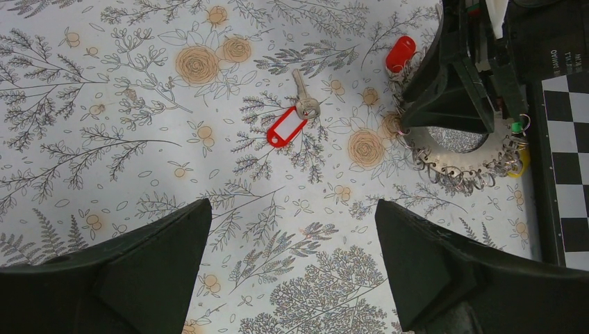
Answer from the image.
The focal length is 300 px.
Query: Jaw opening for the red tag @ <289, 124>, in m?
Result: 0.022 meters
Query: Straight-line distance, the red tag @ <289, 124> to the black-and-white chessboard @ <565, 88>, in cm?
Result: 32.6 centimeters
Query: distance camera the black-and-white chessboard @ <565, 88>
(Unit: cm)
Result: 34.1 centimeters
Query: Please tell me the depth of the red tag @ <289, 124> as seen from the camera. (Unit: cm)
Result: 28.8 centimeters
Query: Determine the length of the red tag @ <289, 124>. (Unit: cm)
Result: 3.9 centimeters
